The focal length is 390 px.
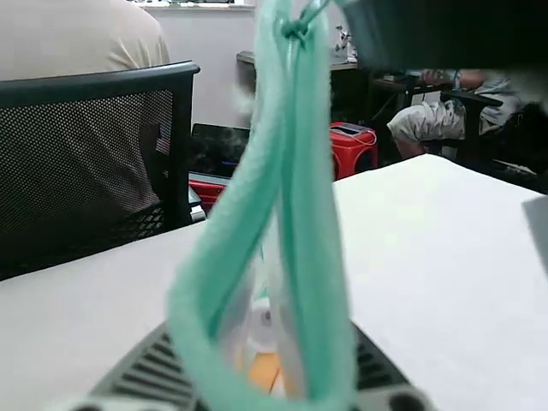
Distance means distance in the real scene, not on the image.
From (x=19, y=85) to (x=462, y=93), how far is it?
2.046m

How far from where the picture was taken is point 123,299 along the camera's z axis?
38.1cm

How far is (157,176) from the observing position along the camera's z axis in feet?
2.179

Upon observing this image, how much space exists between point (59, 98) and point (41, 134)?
2.45 inches

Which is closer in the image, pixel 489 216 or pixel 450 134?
pixel 489 216

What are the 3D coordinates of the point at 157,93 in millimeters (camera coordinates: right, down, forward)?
(-171, -164, 565)

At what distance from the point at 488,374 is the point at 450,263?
15.4cm

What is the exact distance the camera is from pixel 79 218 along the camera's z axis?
0.621 metres

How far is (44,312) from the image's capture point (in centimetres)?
36.6

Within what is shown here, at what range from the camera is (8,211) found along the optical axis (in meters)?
0.546

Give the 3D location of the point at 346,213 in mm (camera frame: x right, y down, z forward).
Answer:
(100, 10, 540)

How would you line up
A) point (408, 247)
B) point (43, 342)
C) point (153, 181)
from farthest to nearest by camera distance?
point (153, 181)
point (408, 247)
point (43, 342)

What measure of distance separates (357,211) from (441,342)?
23.8 cm

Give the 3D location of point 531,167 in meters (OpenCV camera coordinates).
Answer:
(1.325, -0.202, 2.004)

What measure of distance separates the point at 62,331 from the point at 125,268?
95 mm

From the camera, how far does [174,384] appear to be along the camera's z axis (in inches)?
4.47

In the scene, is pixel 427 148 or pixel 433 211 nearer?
pixel 433 211

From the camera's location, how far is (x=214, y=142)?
1.598 metres

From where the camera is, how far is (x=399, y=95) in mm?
2440

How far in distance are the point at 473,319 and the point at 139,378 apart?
1.108 feet

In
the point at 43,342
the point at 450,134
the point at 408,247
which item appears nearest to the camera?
the point at 43,342

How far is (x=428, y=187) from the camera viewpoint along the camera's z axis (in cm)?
61.8
